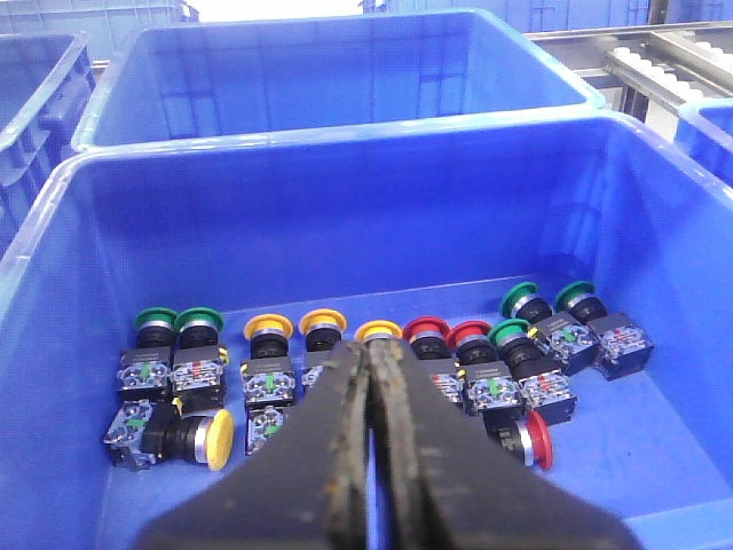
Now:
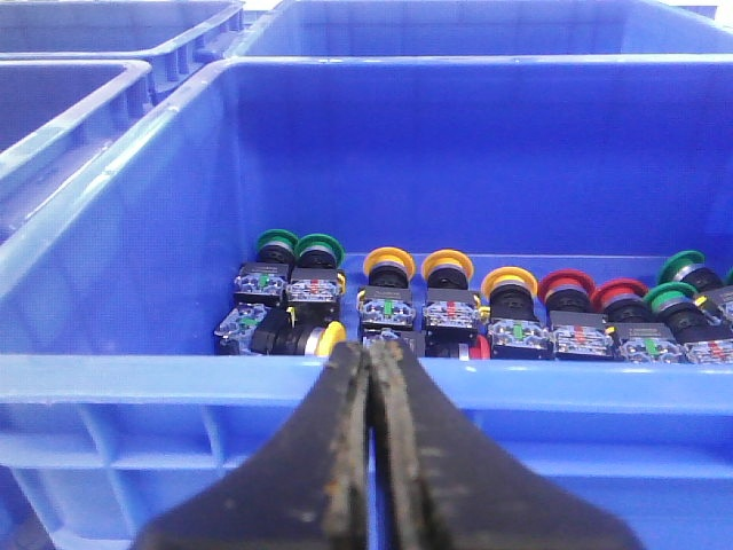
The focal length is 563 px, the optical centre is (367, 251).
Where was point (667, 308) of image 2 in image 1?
[506, 344]
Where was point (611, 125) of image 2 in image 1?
[451, 181]
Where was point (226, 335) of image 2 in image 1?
[115, 441]
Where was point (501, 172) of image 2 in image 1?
[362, 228]
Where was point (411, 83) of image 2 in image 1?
[267, 163]
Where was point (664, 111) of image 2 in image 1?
[494, 167]
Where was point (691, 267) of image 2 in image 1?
[527, 298]
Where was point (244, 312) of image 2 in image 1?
[130, 411]
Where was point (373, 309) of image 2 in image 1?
[256, 385]
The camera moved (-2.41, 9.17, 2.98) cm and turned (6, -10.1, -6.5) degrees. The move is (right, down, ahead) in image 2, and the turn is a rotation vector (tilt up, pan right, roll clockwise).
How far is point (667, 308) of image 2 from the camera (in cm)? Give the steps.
Match in image 1: (506, 344)
Lens distortion: small
Corrected for the turn = (506, 344) rotated by (-6, 10.1, 6.5) degrees = (606, 436)
Shift in y = 436 − 308 = 128 px
Pixels from centre = 436 − 251 = 185 px
Depth = (focal length × move down − pixels from centre × move ahead) / shift = (563 × 9.17 − 185 × 2.98) / 128 = (5162.71 − 551.3) / 128 = 4611.41 / 128 = 36.0 cm
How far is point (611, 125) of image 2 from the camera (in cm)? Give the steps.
Match in image 1: (451, 181)
Lens distortion: small
Corrected for the turn = (451, 181) rotated by (-6, 10.1, 6.5) degrees = (560, 255)
Shift in y = 255 − 125 = 130 px
Pixels from centre = 255 − 251 = 4 px
Depth = (focal length × move down − pixels from centre × move ahead) / shift = (563 × 9.17 − 4 × 2.98) / 130 = (5162.71 − 11.92) / 130 = 5150.79 / 130 = 39.6 cm
